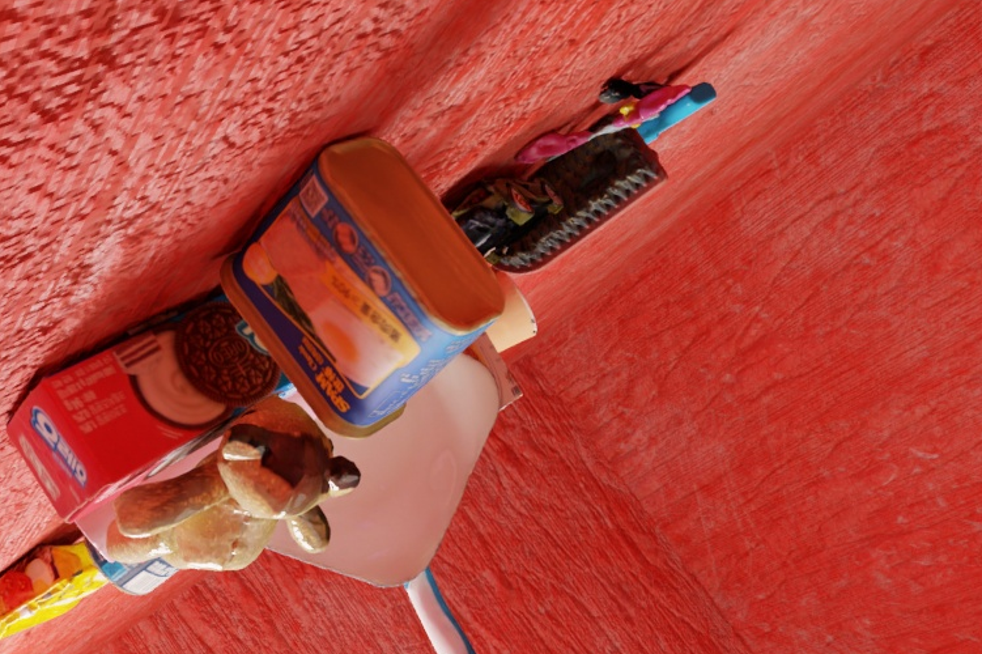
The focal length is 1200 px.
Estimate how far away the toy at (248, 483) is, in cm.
55.1
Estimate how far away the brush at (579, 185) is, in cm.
89.0
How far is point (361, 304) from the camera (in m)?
0.480
